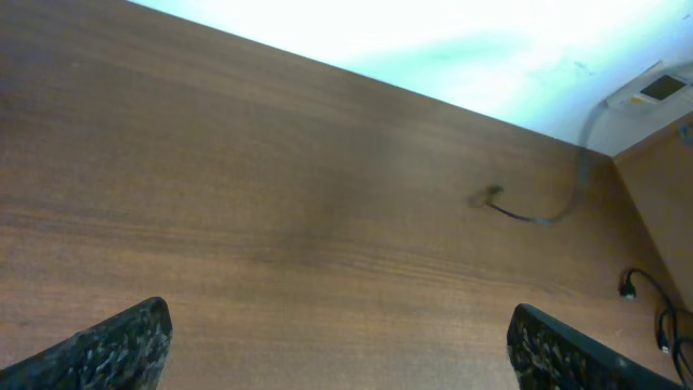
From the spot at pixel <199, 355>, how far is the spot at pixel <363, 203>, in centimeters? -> 31.3 cm
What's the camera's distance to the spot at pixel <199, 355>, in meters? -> 0.385 m
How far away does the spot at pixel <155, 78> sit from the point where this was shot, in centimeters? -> 52.9 cm
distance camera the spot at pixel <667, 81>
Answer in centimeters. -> 75.2 cm
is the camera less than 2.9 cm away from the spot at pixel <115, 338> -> no
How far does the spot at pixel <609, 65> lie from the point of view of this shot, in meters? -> 0.723 m
